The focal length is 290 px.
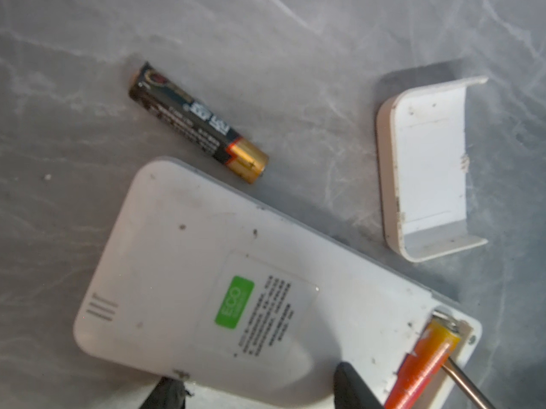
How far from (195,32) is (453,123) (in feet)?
0.308

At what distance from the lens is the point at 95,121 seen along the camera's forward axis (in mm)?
84

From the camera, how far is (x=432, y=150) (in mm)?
107

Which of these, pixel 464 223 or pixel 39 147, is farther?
pixel 464 223

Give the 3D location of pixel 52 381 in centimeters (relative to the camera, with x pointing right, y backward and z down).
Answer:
(-7.4, -9.0, 5.6)

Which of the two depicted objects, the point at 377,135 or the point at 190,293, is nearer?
the point at 190,293

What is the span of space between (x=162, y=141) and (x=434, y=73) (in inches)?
3.84

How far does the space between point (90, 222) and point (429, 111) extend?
0.390 feet

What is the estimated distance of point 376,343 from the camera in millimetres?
96

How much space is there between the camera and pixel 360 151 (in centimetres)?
10.5

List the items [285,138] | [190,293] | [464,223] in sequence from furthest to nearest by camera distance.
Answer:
[464,223] > [285,138] > [190,293]

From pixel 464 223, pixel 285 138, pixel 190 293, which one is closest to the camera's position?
pixel 190 293

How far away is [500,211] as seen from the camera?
0.125 m

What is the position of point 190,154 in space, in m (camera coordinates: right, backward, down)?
(-0.027, -0.092, -0.015)

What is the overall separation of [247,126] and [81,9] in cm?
5.4

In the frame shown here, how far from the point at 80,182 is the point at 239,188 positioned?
4.8 centimetres

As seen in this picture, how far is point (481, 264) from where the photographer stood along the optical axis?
0.415 feet

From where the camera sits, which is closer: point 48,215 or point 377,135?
point 48,215

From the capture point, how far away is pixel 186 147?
91 millimetres

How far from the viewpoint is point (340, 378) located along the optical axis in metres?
0.089

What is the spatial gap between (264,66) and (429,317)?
99 millimetres

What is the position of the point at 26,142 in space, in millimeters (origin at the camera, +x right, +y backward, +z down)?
(-71, -80, -16)

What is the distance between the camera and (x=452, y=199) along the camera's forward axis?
115 mm
